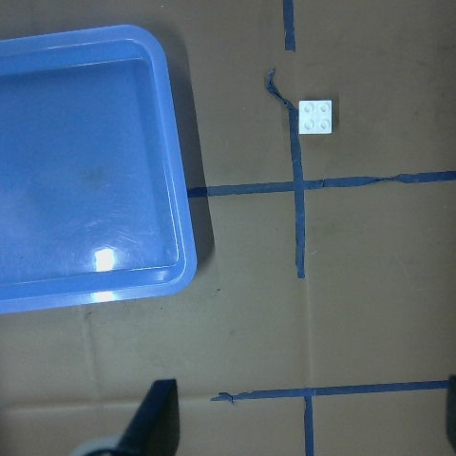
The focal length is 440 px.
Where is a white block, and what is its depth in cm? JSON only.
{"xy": [314, 111], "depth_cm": 43.1}
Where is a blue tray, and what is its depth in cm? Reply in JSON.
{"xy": [82, 222], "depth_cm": 47.3}
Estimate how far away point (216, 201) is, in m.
0.468
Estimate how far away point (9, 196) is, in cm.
46.8
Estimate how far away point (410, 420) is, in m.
0.516
